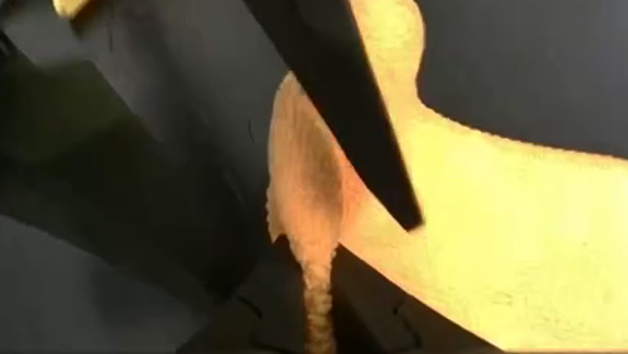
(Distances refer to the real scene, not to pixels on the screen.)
distance point (x=611, y=75) to point (x=567, y=232): 70 millimeters
line length point (x=567, y=43) to point (x=567, y=87): 21 millimeters
dist point (x=244, y=110) to point (x=435, y=313): 136 millimeters
depth to point (x=435, y=313): 71 millimeters
front-most of point (x=567, y=232), point (x=382, y=129): point (x=382, y=129)
point (x=611, y=75) depth from viewpoint: 187 millimeters
